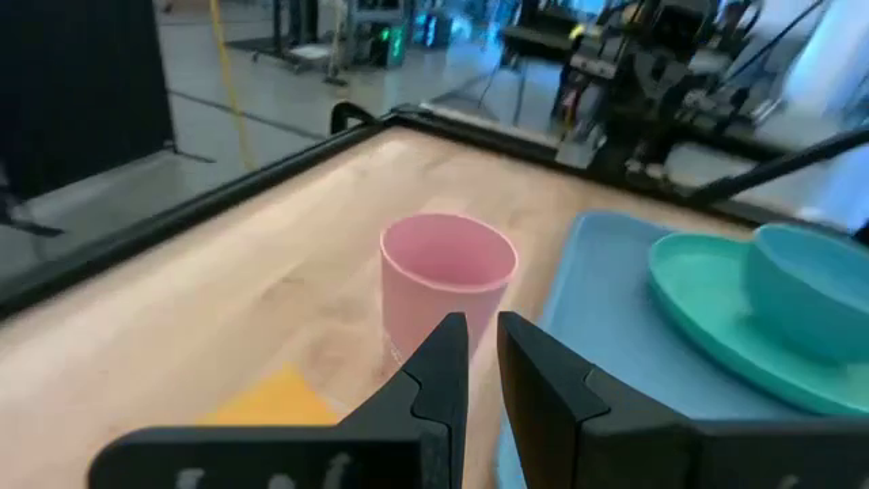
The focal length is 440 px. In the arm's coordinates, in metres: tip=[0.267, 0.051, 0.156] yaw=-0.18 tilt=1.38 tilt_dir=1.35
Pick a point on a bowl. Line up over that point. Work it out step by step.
Bowl: pixel (794, 303)
Spot straight below the gripper: below the picture
Error right in the picture ≈ 0.311 m
Error up in the picture ≈ 0.204 m
Picture right, in the arm's axes = (cos(yaw), sin(yaw)) = (cos(-0.18), sin(-0.18)) = (0.984, -0.179)
Picture up, in the arm's axes = (-sin(yaw), cos(yaw)) = (0.179, 0.984)
Move = error right · picture right + error up · picture up = 0.311 · (0.984, -0.179) + 0.204 · (0.179, 0.984) = (0.343, 0.145) m
New position = tip + move = (0.267, 0.051) + (0.343, 0.145) = (0.610, 0.196) m
Distance to move = √(0.343² + 0.145²) = 0.372 m
Lined up before moving (within 0.02 m)? 0.372 ≥ 0.02, so no
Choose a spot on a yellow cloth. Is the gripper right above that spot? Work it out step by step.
Yellow cloth: pixel (281, 401)
Spot straight below the gripper: below the picture
Error right in the picture ≈ -0.075 m
Error up in the picture ≈ 0.087 m
Picture right, in the arm's axes = (cos(yaw), sin(yaw)) = (cos(-0.18), sin(-0.18)) = (0.984, -0.179)
Picture up, in the arm's axes = (-sin(yaw), cos(yaw)) = (0.179, 0.984)
Move = error right · picture right + error up · picture up = -0.075 · (0.984, -0.179) + 0.087 · (0.179, 0.984) = (-0.058, 0.099) m
New position = tip + move = (0.267, 0.051) + (-0.058, 0.099) = (0.209, 0.150) m
Distance to move = √((-0.058)² + 0.099²) = 0.115 m
Lined up (within 0.02 m)? 0.115 ≥ 0.02, so no
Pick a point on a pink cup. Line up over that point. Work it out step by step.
Pink cup: pixel (451, 258)
Spot straight below the gripper: below the picture
Error right in the picture ≈ 0.015 m
Error up in the picture ≈ 0.165 m
Picture right, in the arm's axes = (cos(yaw), sin(yaw)) = (cos(-0.18), sin(-0.18)) = (0.984, -0.179)
Picture up, in the arm's axes = (-sin(yaw), cos(yaw)) = (0.179, 0.984)
Move = error right · picture right + error up · picture up = 0.015 · (0.984, -0.179) + 0.165 · (0.179, 0.984) = (0.044, 0.160) m
New position = tip + move = (0.267, 0.051) + (0.044, 0.160) = (0.311, 0.211) m
Distance to move = √(0.044² + 0.160²) = 0.166 m
Lined up before moving (within 0.02 m)? 0.166 ≥ 0.02, so no
